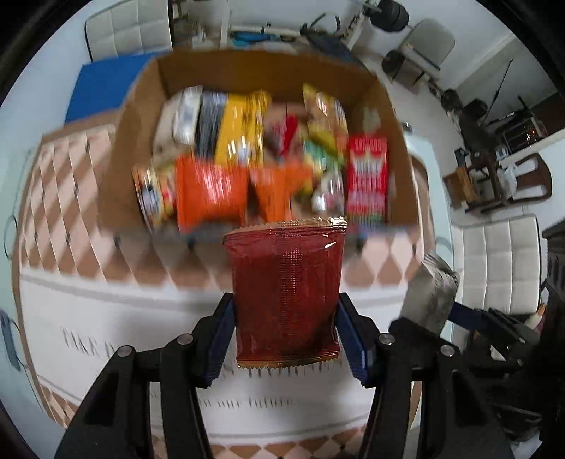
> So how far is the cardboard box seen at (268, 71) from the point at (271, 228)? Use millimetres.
272
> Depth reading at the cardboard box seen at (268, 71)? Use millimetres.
241
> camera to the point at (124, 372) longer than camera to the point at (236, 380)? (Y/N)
N
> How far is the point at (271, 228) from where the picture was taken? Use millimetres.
107
